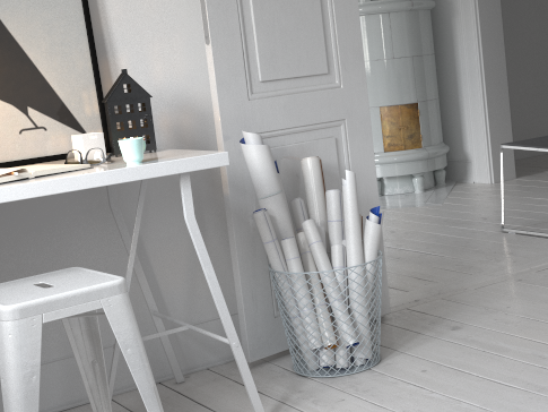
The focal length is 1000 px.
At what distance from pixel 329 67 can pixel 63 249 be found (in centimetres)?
111

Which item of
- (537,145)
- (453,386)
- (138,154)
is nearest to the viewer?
(138,154)

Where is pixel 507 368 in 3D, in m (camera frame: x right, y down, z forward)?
(0.72, 0.50, 3.04)

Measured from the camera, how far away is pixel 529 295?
384 centimetres

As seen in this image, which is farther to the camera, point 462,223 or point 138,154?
point 462,223

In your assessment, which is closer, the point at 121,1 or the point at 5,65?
the point at 5,65

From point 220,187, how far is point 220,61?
1.47 ft

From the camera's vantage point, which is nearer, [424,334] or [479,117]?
[424,334]

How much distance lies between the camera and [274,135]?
3396 mm

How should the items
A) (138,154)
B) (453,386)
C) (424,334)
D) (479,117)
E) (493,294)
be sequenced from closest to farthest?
(138,154), (453,386), (424,334), (493,294), (479,117)

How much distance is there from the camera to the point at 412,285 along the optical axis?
4257 millimetres

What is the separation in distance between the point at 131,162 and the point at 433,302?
5.57 ft

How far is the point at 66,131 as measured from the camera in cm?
309

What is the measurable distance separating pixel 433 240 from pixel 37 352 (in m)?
3.17

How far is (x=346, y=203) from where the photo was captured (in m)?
3.28

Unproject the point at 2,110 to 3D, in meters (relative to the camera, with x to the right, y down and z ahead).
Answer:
(-0.79, -0.28, 3.01)

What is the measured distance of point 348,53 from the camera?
3.59 meters

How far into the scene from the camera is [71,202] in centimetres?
320

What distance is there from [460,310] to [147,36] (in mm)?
1533

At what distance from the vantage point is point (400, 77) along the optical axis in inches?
266

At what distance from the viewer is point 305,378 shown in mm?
3208

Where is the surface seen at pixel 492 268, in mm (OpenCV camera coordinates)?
(964, 279, 4374)

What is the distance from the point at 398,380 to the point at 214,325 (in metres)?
0.72
